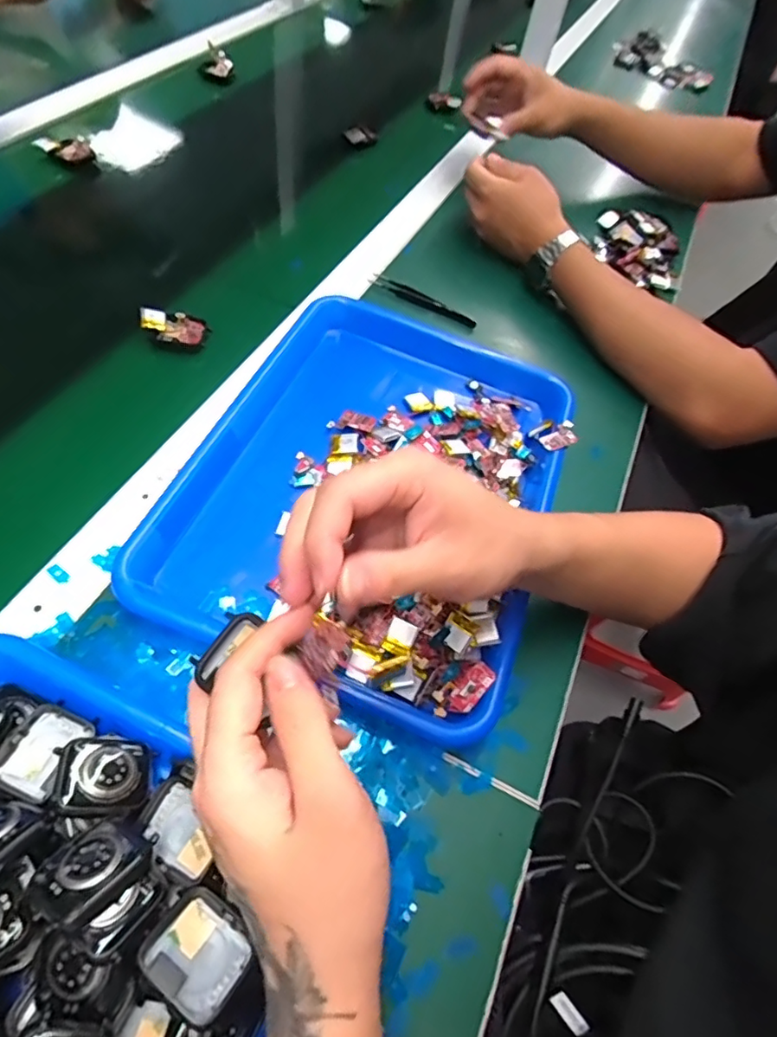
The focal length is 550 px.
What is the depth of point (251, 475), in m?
0.40
